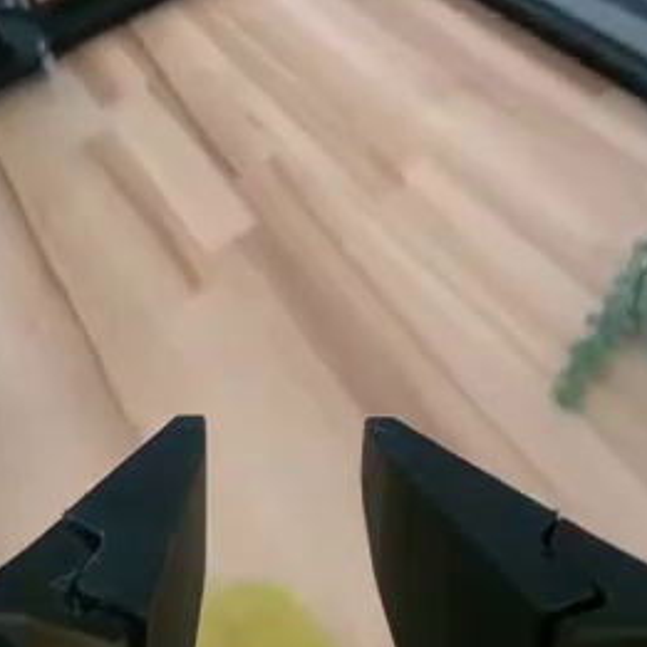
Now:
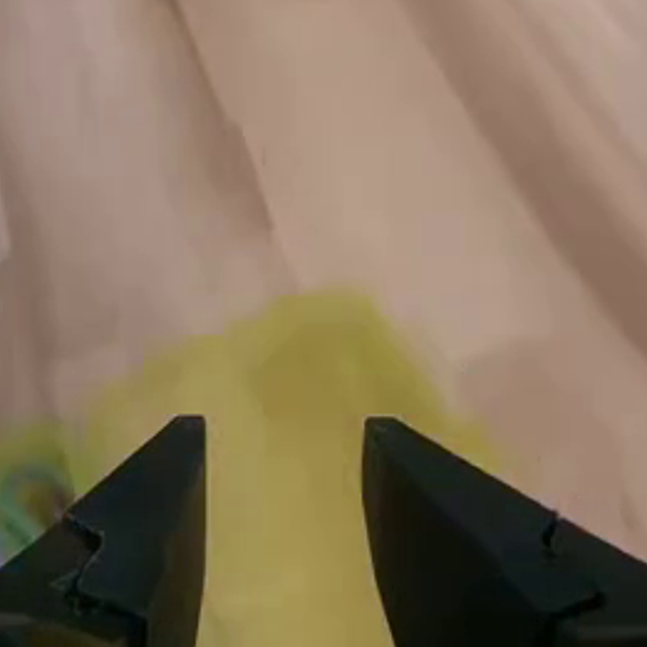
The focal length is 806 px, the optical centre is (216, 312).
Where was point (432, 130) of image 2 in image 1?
[320, 415]
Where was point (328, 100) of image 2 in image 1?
[222, 391]
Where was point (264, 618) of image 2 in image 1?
out of view
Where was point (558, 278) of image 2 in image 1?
hidden
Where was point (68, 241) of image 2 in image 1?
out of view
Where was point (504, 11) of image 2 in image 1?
[367, 302]
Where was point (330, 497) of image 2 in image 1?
out of view
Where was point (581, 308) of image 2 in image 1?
hidden
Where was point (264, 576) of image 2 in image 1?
out of view
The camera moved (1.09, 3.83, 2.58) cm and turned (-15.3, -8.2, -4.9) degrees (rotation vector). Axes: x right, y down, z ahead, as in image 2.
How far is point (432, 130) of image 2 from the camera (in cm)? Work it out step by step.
In image 1: (320, 415)
Lens distortion: small
Without the rotation = (320, 415) rotated by (15.3, 8.2, 4.9) degrees = (441, 212)
Shift in y = 212 - 130 = 82 px
Pixels from centre = 212 - 312 = -100 px
Depth = (focal length × move down - pixels from centre × move ahead) / shift = (806 × 3.83 - (-100) × 2.58) / 82 = (3086.98 - (-258)) / 82 = 3344.98 / 82 = 40.8 cm
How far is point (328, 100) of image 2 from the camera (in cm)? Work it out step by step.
In image 1: (222, 391)
Lens distortion: small
Without the rotation = (222, 391) rotated by (15.3, 8.2, 4.9) degrees = (342, 179)
Shift in y = 179 - 100 = 79 px
Pixels from centre = 179 - 312 = -133 px
Depth = (focal length × move down - pixels from centre × move ahead) / shift = (806 × 3.83 - (-133) × 2.58) / 79 = (3086.98 - (-343.14)) / 79 = 3430.12 / 79 = 43.4 cm
